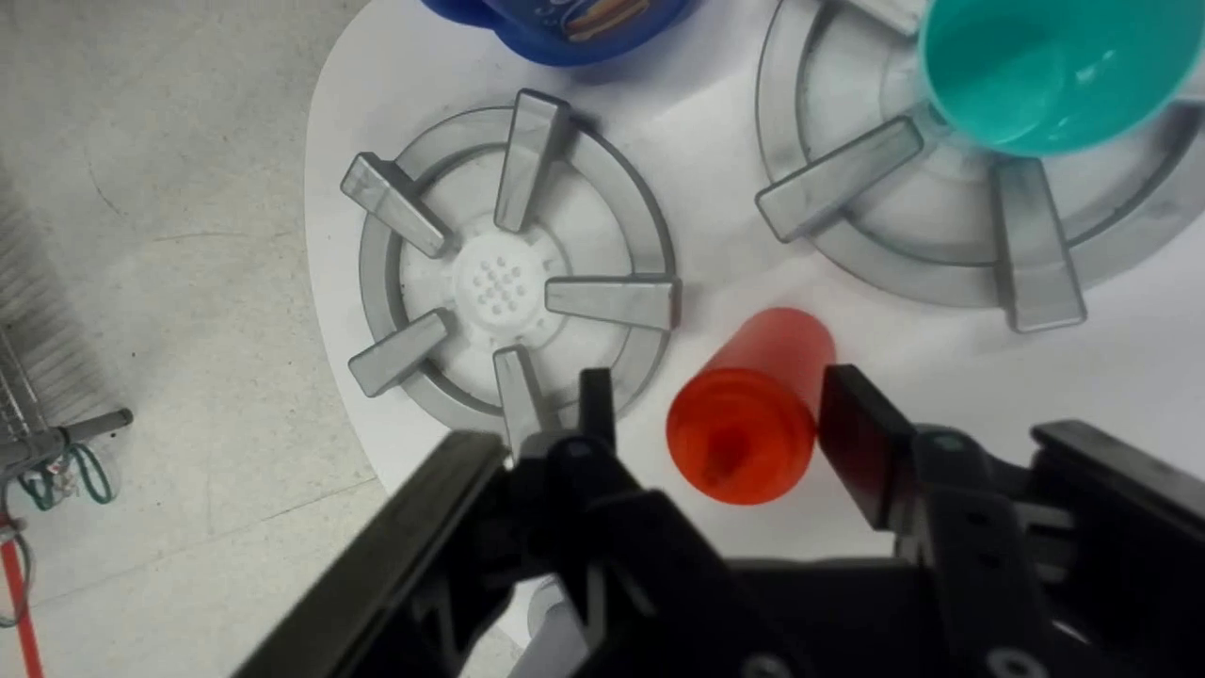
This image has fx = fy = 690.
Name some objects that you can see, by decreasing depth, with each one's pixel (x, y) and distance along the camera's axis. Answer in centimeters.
- gray toy stove burner: [506, 253]; 26.0 cm
- gray toy stove burner: [859, 169]; 20.7 cm
- teal cup: [1017, 77]; 19.2 cm
- red plastic cup: [743, 430]; 15.6 cm

